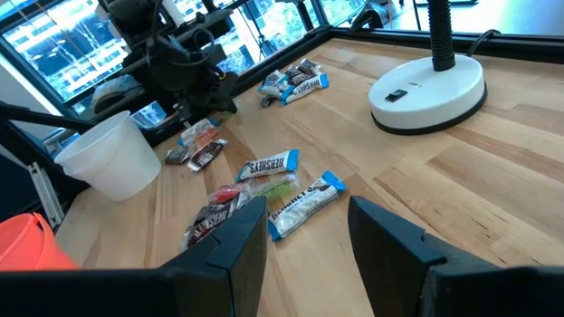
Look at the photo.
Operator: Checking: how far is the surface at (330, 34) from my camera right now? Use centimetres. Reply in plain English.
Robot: From where the picture was taken, the surface at (330, 34) is about 74.3 cm away.
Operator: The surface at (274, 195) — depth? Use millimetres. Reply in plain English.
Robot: From where the picture was taken, the surface at (274, 195) is about 340 mm away.
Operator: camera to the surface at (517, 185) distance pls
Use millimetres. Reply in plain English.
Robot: In this image, the depth of the surface at (517, 185) is roughly 226 mm.
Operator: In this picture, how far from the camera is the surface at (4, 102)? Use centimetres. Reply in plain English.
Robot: The estimated depth of the surface at (4, 102) from the camera is 57.9 cm.
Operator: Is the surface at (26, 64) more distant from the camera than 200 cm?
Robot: yes
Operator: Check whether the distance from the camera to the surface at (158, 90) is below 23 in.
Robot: no
